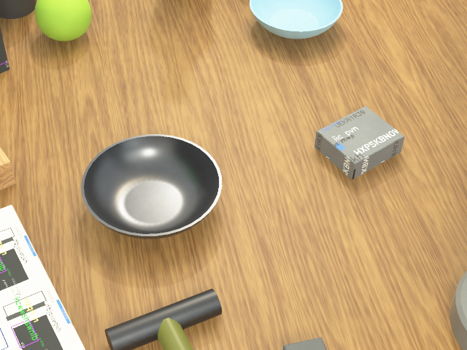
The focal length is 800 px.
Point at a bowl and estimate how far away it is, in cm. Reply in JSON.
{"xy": [151, 186], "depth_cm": 90.3}
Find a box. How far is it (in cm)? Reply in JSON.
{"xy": [359, 142], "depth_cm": 92.6}
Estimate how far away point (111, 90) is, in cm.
102.4
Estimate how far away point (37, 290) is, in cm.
56.2
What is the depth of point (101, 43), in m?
1.09
